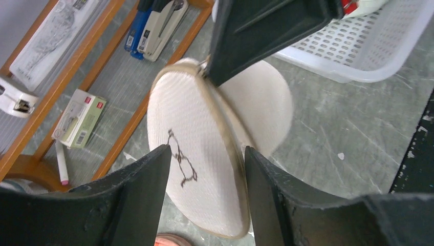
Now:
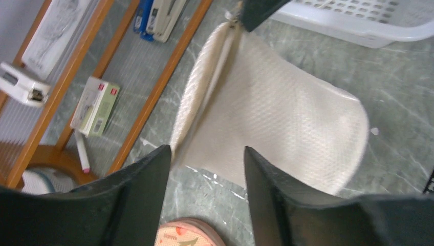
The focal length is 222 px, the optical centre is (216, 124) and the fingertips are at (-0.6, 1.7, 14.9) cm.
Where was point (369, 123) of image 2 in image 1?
[336, 148]
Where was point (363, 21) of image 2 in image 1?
[330, 62]
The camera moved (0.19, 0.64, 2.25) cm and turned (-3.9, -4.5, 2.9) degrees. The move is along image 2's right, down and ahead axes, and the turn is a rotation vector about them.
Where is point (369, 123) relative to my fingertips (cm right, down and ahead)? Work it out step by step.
In image 1: (336, 148)
Lens distortion: small
Without the rotation = (336, 148) rotated by (3.9, 4.5, -2.9) degrees = (360, 127)
Parallax in x = 360 - 369 = -9 px, too small to triangulate
Depth by eye: about 30.4 cm
Right of the camera: about 21.3 cm
Down from the camera: about -0.1 cm
From the fingertips = (right, down, depth) - fingertips = (21.3, -0.1, 30.4) - (-0.6, 1.7, 14.9) = (21.9, -1.8, 15.5) cm
Would closing now pinch that exact spot? no
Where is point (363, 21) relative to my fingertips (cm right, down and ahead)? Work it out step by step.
In image 1: (330, 62)
Lens distortion: small
Without the rotation = (330, 62) rotated by (3.9, 4.5, -2.9) degrees = (352, 36)
Parallax in y = 36 - 21 = 15 px
Pixels from centre = 36 - 124 = -88 px
Depth = (focal length * move down - pixels from centre * move ahead) / parallax = (222 * 0.64 - (-88) * 2.25) / 15 = (142.08 - (-198)) / 15 = 340.08 / 15 = 22.7 cm
Right of the camera: about 15.3 cm
Down from the camera: about -10.7 cm
From the fingertips = (right, down, depth) - fingertips = (15.3, -10.7, 22.7) - (-0.6, 1.7, 14.9) = (15.9, -12.4, 7.8) cm
Would closing now pinch that exact spot? no
